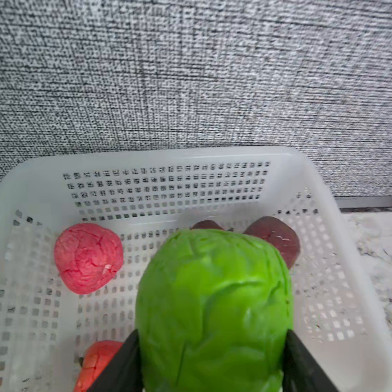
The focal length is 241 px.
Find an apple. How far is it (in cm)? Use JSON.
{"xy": [213, 321], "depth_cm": 7.5}
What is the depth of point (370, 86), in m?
0.274
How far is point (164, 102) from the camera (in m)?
0.260
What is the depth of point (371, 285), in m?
0.237
